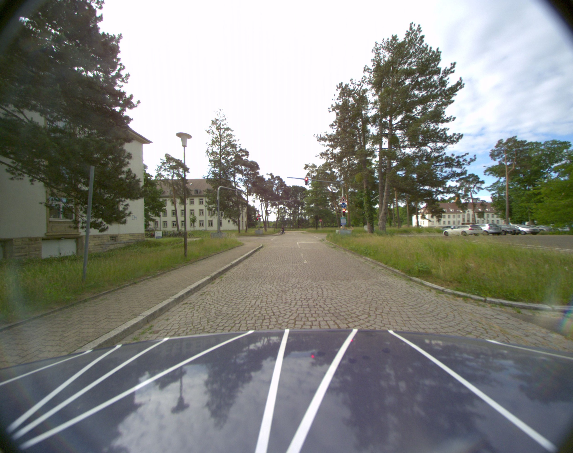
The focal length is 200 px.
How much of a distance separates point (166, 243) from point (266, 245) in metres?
13.1

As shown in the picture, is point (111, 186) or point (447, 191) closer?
point (111, 186)

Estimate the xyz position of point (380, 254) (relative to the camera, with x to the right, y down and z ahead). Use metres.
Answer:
(4.33, 1.20, 9.43)

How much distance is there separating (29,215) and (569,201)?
156 feet

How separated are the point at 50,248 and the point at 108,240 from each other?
168 inches

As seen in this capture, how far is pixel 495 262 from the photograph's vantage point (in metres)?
6.38

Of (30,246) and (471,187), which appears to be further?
(471,187)

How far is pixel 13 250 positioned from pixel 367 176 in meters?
26.8

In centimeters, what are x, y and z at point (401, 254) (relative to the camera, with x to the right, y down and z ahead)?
(439, 99, 776)

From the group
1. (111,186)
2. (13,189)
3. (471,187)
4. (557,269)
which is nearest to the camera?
(557,269)

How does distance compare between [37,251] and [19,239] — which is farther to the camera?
[37,251]

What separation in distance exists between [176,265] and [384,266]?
8133mm

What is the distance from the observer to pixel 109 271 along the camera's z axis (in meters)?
5.54

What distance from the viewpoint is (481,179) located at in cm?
7666

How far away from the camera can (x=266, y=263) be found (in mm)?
9655

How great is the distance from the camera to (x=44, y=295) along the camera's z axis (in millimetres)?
3564

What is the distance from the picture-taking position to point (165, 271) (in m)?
6.96

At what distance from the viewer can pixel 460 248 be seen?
7.32 m

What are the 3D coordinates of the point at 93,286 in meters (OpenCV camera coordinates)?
(-4.71, 1.39, 4.88)

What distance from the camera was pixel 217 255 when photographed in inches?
439

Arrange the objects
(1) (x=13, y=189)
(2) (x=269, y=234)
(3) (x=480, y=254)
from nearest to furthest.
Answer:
(3) (x=480, y=254) → (1) (x=13, y=189) → (2) (x=269, y=234)

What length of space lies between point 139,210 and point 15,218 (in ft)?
34.3

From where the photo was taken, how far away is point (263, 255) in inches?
482
